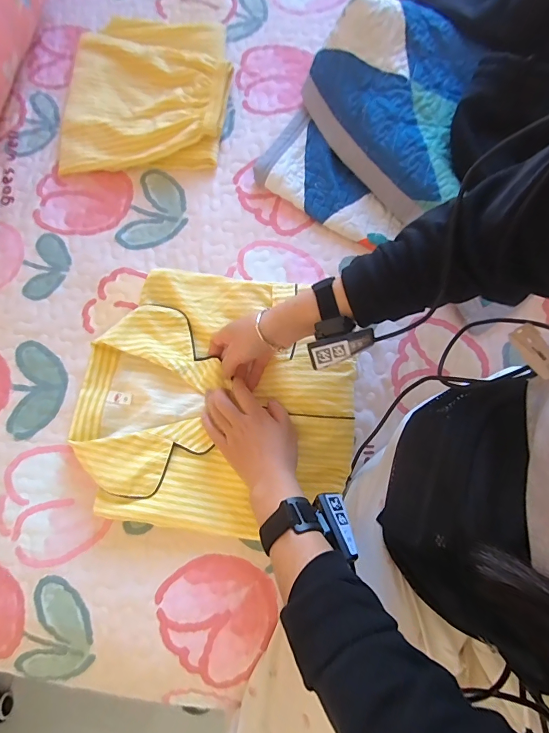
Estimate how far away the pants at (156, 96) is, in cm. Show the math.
Edges: (67, 96), (228, 96)
Actual size ≈ 25.9 cm
Apparent size = 228 − 67 = 161 px
Focal length ≈ 380 px
Distance from the camera = focal length × actual size / apparent size = 380 × 25.9 / 161 = 61.1 cm
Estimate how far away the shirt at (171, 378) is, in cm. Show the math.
Edges: (72, 416), (353, 415)
Actual size ≈ 35.9 cm
Apparent size = √((353 − 72)² + (416 − 415)²) = 281 px
Distance from the camera = focal length × actual size / apparent size = 380 × 35.9 / 281 = 48.5 cm
